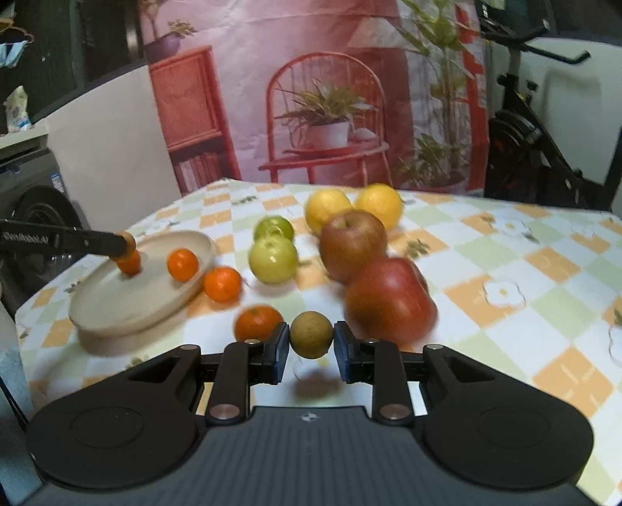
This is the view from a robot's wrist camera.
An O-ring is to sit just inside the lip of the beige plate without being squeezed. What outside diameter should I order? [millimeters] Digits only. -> 185
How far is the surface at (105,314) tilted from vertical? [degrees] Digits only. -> 83
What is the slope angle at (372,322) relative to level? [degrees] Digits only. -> 69
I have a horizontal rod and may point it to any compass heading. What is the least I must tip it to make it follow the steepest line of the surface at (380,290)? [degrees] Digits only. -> 32
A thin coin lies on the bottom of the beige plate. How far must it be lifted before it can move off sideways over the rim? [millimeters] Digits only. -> 23
